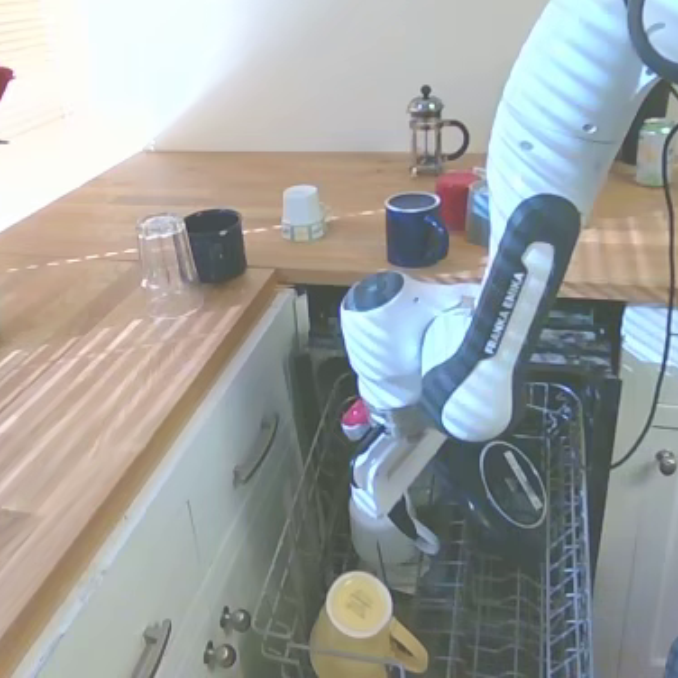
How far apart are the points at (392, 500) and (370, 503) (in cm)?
3.0
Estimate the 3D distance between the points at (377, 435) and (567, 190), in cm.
35.6
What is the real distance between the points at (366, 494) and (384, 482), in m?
0.024
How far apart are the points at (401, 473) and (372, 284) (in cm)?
23.0
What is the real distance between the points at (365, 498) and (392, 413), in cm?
10.4
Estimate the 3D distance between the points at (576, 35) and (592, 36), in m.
0.012
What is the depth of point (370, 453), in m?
0.788
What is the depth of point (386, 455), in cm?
78.7
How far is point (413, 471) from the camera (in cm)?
83.2
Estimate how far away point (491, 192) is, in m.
0.615
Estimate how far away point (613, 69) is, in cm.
54.1
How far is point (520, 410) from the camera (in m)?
0.658
